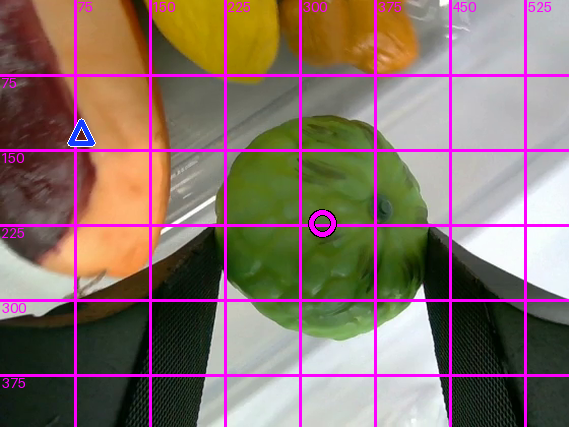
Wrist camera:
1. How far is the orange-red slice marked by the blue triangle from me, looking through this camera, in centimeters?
15.0 cm
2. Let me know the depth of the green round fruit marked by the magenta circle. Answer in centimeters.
11.3 cm
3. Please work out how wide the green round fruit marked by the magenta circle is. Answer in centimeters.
6.9 cm
